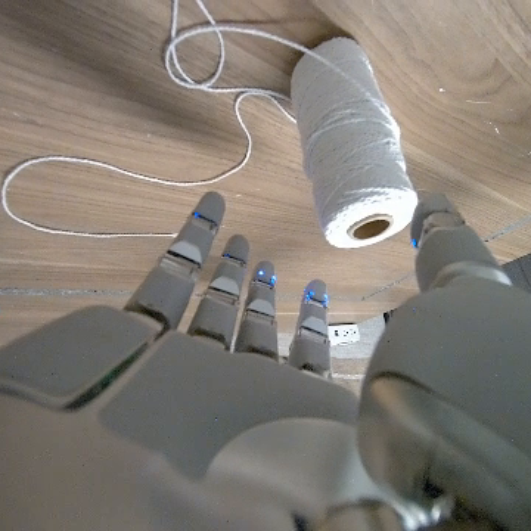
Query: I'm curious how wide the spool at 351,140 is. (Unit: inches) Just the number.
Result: 2.0
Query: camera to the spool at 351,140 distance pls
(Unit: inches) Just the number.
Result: 6.3
